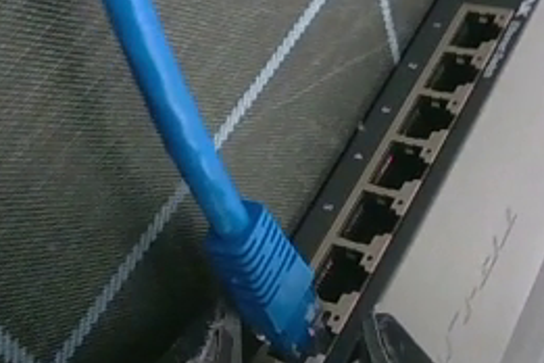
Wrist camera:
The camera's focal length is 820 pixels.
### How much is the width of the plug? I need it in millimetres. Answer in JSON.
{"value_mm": 14}

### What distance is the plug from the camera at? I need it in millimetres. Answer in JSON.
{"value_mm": 133}

